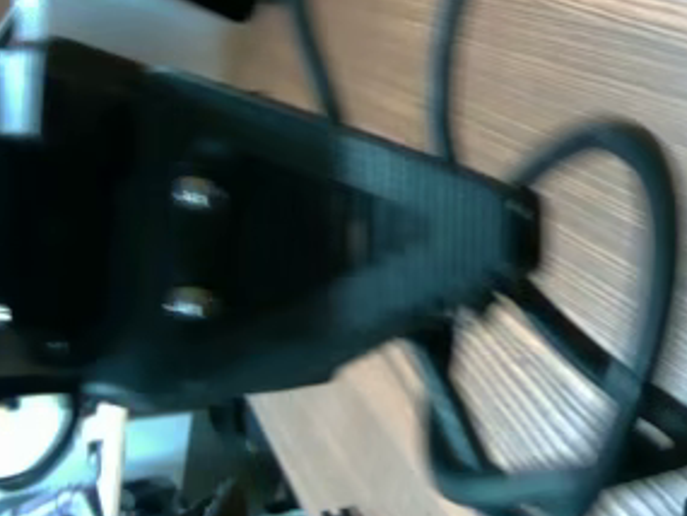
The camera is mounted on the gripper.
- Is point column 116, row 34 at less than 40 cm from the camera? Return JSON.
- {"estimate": true}
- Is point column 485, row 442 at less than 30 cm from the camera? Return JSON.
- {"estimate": false}
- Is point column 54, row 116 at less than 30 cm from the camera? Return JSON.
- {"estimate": true}
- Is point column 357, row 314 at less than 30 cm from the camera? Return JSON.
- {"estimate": true}
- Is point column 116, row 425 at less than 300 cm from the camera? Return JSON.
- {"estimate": true}
